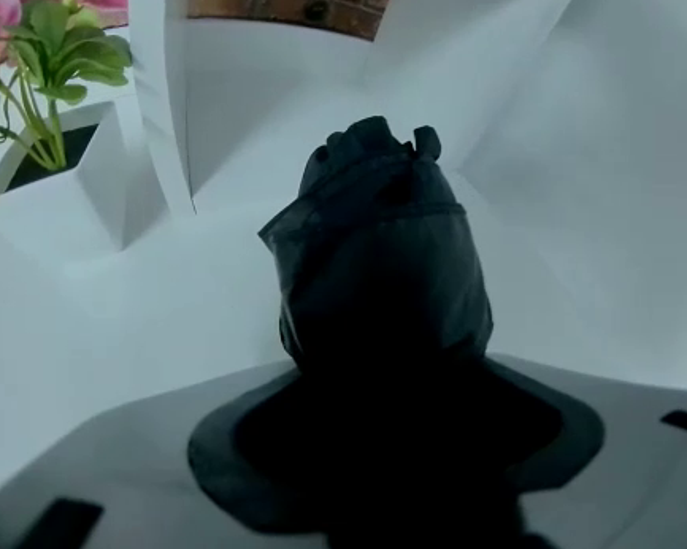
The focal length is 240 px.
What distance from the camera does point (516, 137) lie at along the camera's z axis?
31.1 centimetres

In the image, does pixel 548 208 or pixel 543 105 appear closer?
pixel 543 105

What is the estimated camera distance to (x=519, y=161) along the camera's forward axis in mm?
328

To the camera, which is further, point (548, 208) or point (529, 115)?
point (548, 208)

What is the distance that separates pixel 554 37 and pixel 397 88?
11.21 inches

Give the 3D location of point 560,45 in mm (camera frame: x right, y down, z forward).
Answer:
(319, -349, 165)

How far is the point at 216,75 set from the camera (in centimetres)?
23.3

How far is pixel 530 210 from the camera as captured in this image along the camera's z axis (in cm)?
34.8

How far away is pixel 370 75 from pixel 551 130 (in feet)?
1.053

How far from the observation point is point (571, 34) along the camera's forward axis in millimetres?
140

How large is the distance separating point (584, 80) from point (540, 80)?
76mm

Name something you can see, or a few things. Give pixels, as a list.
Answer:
- umbrella (383,246)

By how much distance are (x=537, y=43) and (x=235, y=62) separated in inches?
18.31

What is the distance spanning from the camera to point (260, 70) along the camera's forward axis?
0.254m

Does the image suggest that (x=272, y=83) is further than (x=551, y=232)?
No

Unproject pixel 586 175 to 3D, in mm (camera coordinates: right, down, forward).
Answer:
(375, -144, 233)

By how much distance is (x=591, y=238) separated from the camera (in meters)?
0.263

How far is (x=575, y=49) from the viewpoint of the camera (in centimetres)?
15.2
